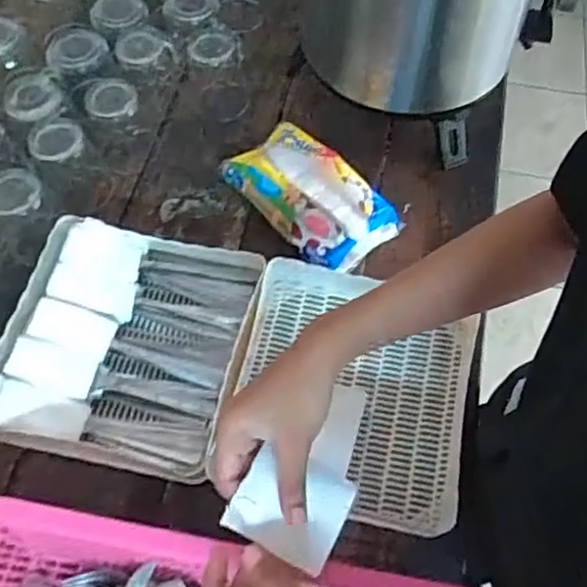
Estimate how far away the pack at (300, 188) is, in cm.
73.0
